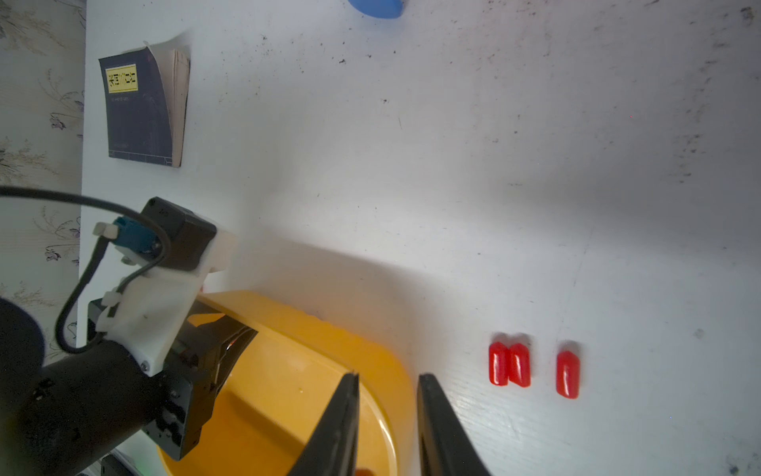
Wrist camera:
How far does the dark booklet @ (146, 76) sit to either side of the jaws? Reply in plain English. About 297 millimeters to the left, I think.
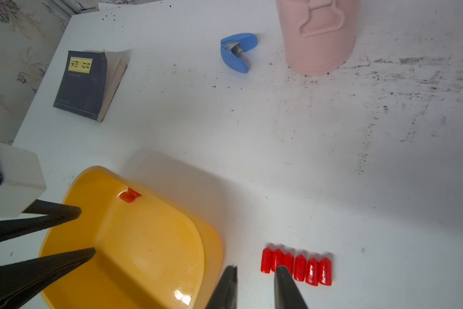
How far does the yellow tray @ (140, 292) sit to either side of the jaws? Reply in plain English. About 155 millimeters to the left, I think.
